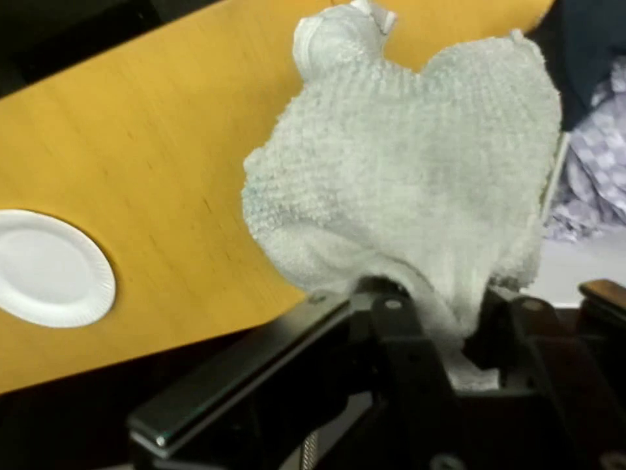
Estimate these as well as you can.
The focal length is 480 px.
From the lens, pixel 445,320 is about 5.5 inches away.
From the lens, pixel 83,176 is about 25.3 inches away.
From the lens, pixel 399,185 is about 5.6 inches away.
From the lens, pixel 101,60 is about 21.6 inches away.
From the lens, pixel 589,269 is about 22.5 inches away.
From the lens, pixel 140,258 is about 28.4 inches away.
